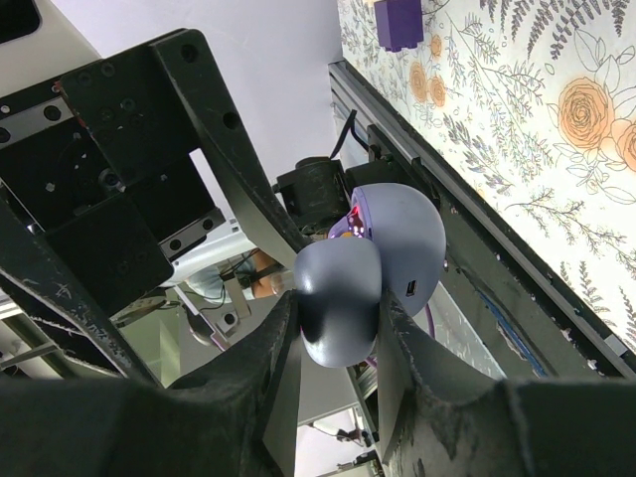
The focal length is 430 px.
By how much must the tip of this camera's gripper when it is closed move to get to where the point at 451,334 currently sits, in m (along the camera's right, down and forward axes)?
(0.160, 0.100, 0.379)

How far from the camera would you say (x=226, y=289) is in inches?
38.64

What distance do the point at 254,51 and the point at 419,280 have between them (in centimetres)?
66.4

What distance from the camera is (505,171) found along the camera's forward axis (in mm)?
320

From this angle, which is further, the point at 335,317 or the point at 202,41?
the point at 202,41

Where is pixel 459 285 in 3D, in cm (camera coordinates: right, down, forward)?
(15.3, 5.1, 45.6)

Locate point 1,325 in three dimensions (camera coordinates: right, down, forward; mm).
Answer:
(-1900, 524, 2663)

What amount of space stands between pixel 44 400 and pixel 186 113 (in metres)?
0.184

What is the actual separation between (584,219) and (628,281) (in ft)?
0.143

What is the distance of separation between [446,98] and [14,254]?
33.8cm

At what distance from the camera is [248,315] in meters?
1.042

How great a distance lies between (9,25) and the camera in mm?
170

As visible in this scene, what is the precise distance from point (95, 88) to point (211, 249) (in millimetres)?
348

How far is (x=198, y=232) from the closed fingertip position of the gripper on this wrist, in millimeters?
112

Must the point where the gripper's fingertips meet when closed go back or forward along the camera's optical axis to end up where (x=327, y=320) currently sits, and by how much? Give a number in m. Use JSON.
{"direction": "back", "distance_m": 0.026}

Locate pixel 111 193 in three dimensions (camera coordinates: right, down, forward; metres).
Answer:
(-0.097, -0.021, 0.208)

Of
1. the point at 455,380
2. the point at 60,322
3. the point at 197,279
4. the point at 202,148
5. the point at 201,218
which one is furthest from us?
the point at 197,279

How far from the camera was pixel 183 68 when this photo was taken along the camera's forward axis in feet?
0.608

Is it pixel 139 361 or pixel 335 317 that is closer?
pixel 335 317

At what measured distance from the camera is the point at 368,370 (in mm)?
2462

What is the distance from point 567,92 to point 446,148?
0.168m

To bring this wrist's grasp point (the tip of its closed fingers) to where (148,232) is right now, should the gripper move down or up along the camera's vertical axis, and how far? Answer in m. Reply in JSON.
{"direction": "up", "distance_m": 0.023}

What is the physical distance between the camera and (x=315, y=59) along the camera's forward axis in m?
0.735

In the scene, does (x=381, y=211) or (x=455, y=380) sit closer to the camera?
(x=455, y=380)

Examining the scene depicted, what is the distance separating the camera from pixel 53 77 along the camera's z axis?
0.598 ft

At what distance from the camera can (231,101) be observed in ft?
0.637

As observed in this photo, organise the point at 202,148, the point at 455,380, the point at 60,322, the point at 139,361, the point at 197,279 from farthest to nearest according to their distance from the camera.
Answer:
the point at 197,279 > the point at 202,148 > the point at 60,322 > the point at 139,361 > the point at 455,380
